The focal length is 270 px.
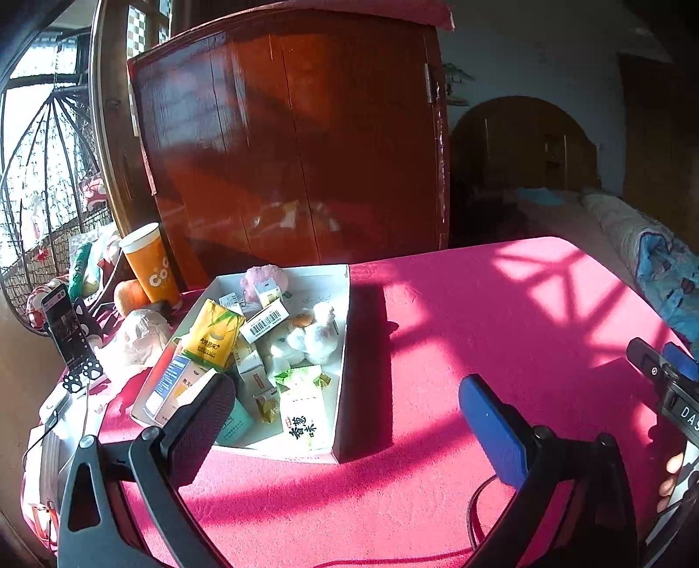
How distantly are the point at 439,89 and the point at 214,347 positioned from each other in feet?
1.684

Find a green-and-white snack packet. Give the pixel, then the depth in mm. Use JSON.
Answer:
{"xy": [304, 406], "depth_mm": 245}

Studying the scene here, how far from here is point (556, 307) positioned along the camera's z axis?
0.329 m

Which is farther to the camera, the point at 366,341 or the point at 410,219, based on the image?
the point at 410,219

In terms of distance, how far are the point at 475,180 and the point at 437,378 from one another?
146.9 centimetres

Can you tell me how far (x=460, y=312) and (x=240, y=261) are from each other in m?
0.400

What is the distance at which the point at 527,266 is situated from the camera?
0.429 m

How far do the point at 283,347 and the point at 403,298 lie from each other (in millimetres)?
202

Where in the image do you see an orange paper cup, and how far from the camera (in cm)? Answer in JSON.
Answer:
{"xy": [151, 267], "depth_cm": 38.0}

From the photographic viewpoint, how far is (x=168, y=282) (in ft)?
1.379

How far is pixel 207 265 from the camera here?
1.591 feet

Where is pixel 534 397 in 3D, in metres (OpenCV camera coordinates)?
(0.207, 0.113, 0.227)

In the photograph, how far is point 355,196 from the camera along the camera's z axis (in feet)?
1.459

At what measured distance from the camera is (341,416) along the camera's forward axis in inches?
9.61

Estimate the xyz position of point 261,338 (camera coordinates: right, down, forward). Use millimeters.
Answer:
(-102, 51, 307)

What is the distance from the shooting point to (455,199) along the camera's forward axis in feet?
4.408

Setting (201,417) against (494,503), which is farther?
(494,503)

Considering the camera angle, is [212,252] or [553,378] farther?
[212,252]

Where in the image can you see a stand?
[92,369]

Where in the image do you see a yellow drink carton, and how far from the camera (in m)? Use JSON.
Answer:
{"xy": [214, 334], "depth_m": 0.271}

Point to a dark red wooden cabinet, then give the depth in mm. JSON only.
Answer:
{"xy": [297, 144], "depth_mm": 383}

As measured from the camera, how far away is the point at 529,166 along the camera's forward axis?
4.928ft

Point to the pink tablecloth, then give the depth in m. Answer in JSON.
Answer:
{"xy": [503, 332], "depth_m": 0.315}
